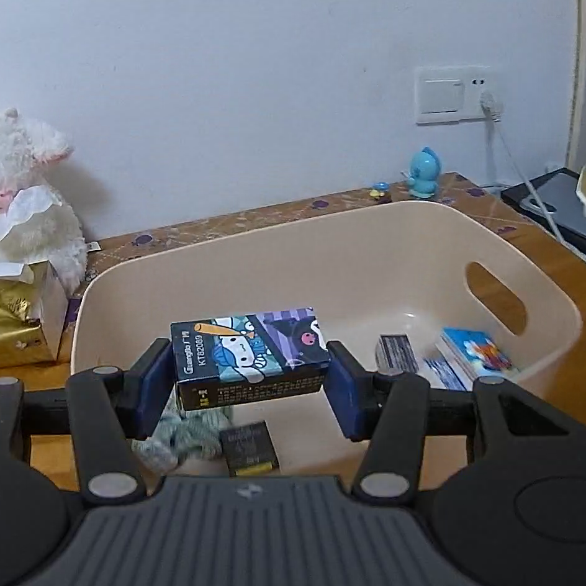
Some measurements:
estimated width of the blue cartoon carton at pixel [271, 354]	2.8 cm
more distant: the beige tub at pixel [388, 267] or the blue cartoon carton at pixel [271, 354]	The beige tub
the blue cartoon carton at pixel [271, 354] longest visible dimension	4.6 cm
